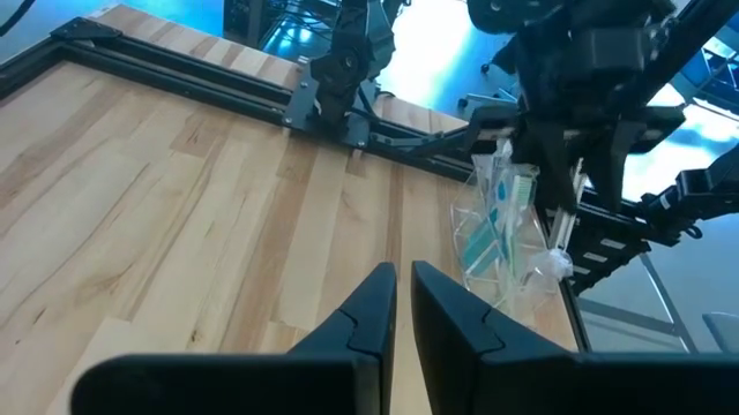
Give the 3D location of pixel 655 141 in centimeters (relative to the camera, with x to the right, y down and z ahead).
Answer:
(26.7, -6.6, 34.8)

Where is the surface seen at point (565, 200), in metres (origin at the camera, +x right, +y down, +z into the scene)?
(0.161, -0.009, 0.311)

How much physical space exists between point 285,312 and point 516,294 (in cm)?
25.9

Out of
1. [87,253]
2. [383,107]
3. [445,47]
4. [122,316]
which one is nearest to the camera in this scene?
[122,316]

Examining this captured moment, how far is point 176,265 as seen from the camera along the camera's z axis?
36.1 centimetres

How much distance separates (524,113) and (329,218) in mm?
249

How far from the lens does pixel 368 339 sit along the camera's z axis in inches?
2.43

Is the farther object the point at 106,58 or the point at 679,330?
the point at 679,330

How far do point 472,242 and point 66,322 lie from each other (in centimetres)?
41.5

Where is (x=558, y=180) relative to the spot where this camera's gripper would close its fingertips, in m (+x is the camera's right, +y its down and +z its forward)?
(0.146, -0.045, 0.203)

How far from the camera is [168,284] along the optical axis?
0.348 meters

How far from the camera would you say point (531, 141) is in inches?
12.95

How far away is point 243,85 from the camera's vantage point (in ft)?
1.827

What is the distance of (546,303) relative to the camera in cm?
48.4

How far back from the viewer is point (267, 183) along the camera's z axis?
18.42 inches

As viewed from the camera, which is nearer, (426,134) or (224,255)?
(224,255)

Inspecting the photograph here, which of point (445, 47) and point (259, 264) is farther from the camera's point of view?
point (445, 47)

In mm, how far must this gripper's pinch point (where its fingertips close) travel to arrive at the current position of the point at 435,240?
393

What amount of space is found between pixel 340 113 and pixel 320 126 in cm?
3.4

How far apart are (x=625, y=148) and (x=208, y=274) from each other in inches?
15.61

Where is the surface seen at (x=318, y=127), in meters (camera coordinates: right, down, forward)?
(-0.076, -0.119, 0.530)

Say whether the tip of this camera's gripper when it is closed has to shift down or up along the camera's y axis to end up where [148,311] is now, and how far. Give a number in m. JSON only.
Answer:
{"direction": "down", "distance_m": 0.070}

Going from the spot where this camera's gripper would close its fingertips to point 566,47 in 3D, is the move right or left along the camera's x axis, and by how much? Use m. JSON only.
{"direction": "right", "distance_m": 0.156}

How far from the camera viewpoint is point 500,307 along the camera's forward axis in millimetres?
450

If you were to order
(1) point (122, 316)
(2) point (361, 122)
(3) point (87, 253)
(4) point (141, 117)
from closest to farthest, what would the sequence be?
(1) point (122, 316), (3) point (87, 253), (4) point (141, 117), (2) point (361, 122)

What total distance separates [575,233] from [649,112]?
0.361 m

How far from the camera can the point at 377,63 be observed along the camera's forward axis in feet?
1.558
